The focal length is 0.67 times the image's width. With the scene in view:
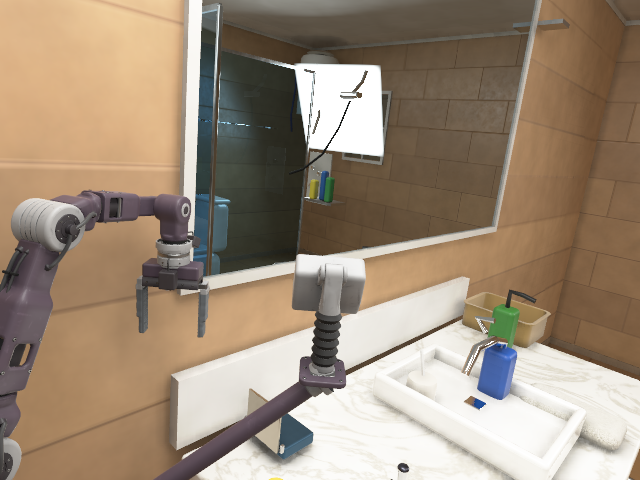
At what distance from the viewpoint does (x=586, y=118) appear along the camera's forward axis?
10.505ft

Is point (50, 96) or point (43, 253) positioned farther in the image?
point (50, 96)

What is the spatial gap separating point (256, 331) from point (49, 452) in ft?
1.849

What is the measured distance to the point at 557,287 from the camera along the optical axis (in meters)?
3.736

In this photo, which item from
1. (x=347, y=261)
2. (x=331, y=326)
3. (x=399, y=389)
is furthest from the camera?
(x=399, y=389)

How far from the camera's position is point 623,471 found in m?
1.228

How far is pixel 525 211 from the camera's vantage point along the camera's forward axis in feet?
8.944

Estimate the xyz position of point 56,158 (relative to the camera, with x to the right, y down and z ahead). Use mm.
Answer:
(-496, -153, 819)

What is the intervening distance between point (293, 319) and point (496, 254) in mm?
1604

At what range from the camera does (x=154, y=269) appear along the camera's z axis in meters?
0.866

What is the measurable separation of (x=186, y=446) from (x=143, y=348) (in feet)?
1.171

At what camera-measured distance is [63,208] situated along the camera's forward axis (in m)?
0.622

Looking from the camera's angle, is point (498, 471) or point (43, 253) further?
point (498, 471)

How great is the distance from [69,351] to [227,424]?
0.510 m

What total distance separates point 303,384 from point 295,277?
13.2 centimetres

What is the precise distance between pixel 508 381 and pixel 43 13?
1569 millimetres

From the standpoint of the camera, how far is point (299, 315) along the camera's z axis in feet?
4.655

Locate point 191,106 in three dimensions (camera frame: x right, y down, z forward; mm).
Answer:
(-285, -296, 966)

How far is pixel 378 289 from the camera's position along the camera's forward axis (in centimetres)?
172.2

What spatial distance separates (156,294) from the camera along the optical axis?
1.033 m

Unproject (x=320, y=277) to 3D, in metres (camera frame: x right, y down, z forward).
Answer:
(0.001, 0.045, 0.526)

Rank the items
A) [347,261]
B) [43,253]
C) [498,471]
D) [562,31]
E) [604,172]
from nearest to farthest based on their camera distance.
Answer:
[347,261] → [43,253] → [498,471] → [562,31] → [604,172]

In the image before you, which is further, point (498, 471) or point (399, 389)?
point (399, 389)
